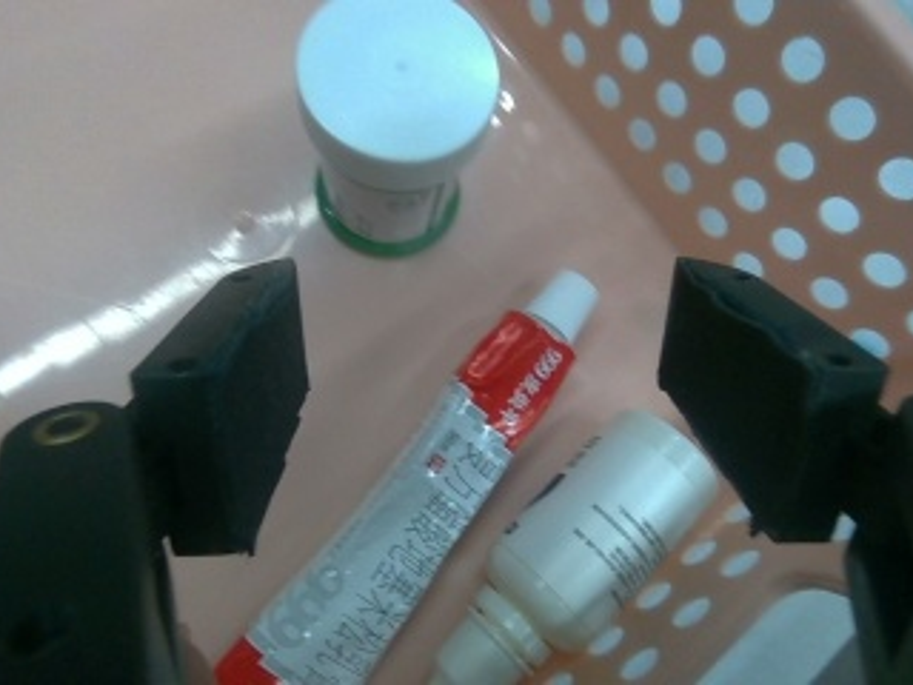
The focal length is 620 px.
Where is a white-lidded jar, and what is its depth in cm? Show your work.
Pixel: (400, 98)
Edge pixels: (306, 125), (489, 125)
Size in pixels = 489 - 306 = 183 px
Real size ≈ 3.5 cm
Depth = focal length * real size / size in pixels = 620 * 3.5 / 183 = 11.9 cm
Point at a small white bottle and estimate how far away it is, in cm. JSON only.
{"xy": [606, 526], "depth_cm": 13.2}
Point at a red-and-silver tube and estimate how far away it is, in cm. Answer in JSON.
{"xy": [449, 472], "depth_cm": 14.3}
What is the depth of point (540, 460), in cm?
16.4
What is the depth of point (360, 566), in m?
0.139
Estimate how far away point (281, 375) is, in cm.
8.7
